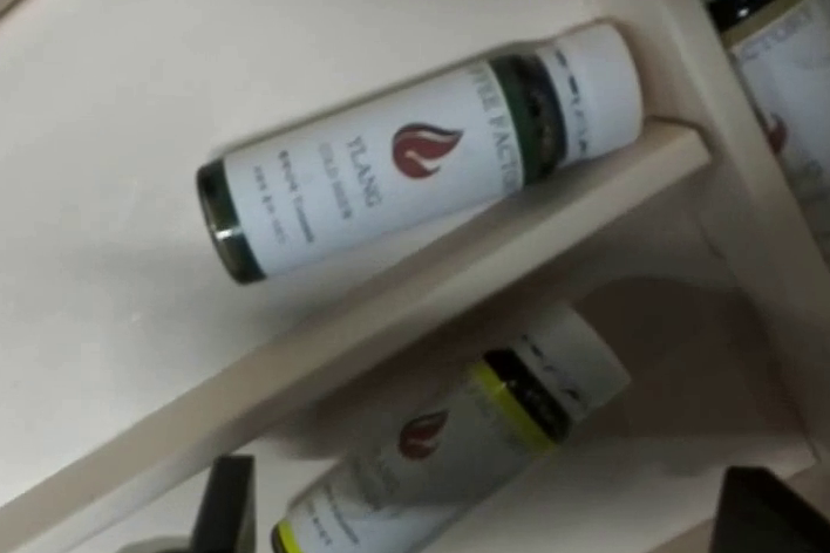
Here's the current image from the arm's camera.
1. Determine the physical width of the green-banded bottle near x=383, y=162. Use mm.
23 mm
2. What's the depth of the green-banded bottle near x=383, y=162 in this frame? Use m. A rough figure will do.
0.14 m
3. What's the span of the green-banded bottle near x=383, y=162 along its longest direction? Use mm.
77 mm
